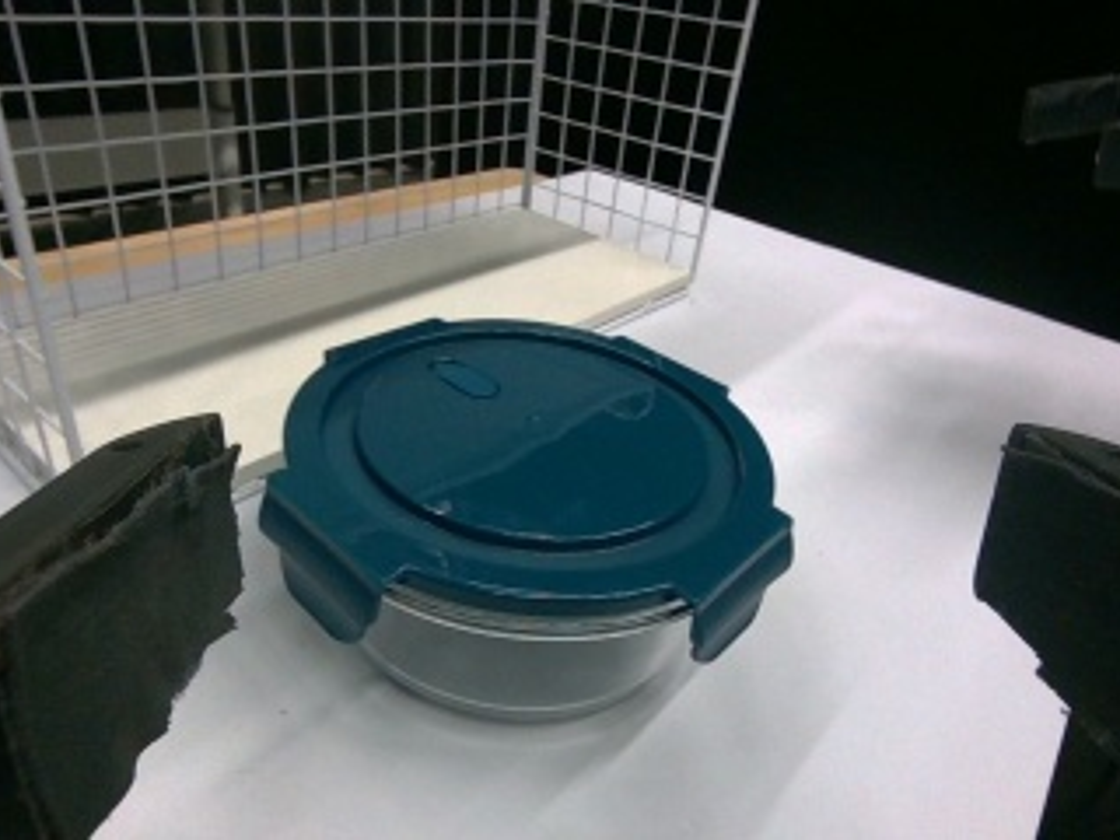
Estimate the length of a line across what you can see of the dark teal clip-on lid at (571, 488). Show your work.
Physical span ≈ 13.7 cm
Opposite edges: (280, 471), (773, 500)
Apparent span = sqrt((773 - 280)^2 + (500 - 471)^2) = 494 px
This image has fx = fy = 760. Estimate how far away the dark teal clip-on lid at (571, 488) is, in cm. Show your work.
Depth = focal length * physical span / apparent span = 760 * 13.7 / 494 = 21.1 cm
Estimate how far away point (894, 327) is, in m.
0.520
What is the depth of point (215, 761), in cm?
20.2
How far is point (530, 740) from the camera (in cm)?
21.8
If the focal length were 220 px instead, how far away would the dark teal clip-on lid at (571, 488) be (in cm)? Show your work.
Depth = focal length * physical span / apparent span = 220 * 13.7 / 494 = 6.1 cm
